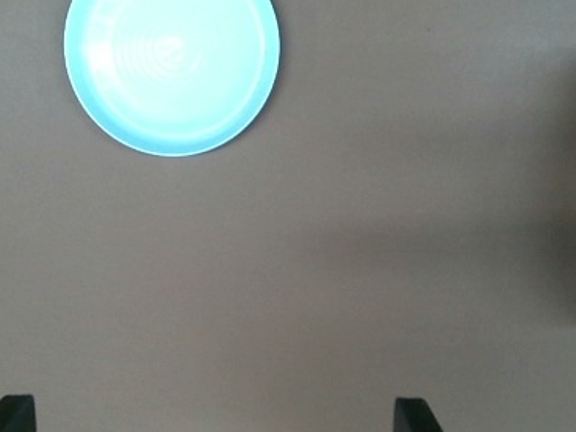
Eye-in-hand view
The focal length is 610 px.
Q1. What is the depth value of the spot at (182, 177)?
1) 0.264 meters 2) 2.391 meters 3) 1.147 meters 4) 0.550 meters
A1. 4) 0.550 meters

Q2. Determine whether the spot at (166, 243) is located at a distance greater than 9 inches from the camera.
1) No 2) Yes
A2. 2) Yes

